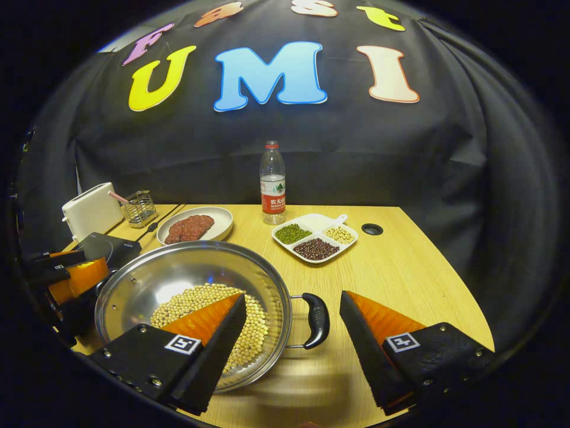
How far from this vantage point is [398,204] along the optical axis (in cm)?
54.1

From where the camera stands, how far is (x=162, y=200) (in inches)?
25.51

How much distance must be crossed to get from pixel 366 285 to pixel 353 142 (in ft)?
1.415

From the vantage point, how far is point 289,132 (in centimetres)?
50.7

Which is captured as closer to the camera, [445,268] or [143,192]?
[445,268]

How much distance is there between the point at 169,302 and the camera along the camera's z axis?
0.222 metres

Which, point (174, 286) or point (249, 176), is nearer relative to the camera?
point (174, 286)

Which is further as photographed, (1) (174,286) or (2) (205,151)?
(2) (205,151)

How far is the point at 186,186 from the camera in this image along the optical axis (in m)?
0.614

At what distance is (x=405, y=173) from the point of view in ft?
1.613

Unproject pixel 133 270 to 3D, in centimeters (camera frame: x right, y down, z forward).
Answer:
(-24.4, 10.0, 21.9)

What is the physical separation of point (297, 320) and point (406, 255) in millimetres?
270

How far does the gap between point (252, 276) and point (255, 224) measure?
256mm

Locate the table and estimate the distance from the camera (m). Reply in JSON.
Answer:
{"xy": [414, 267], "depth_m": 0.295}

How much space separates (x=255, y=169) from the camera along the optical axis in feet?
1.866

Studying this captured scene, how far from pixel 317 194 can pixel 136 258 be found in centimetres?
50.9

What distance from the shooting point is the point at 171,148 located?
55.4cm

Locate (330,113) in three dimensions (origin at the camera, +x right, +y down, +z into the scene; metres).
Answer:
(0.128, -0.329, 0.464)
